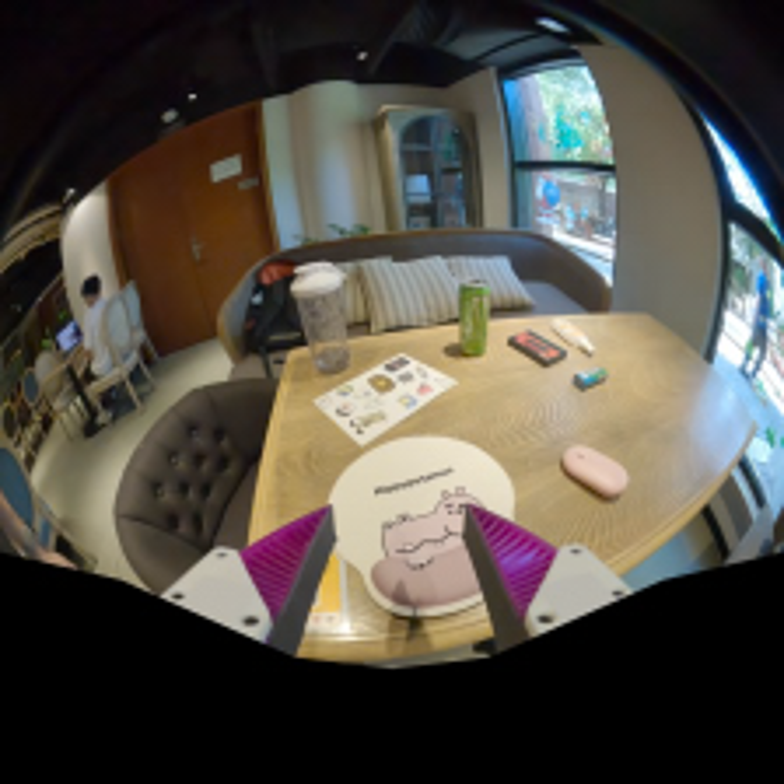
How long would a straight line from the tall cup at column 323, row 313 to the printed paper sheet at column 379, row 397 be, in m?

About 0.180 m.

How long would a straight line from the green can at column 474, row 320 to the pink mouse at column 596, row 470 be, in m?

About 0.354 m.

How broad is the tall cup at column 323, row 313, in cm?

About 7.7 cm.

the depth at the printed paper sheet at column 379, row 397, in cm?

About 53.0 cm.

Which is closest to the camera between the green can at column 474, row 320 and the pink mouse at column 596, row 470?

The pink mouse.

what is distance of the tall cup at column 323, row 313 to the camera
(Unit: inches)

About 20.6 in.

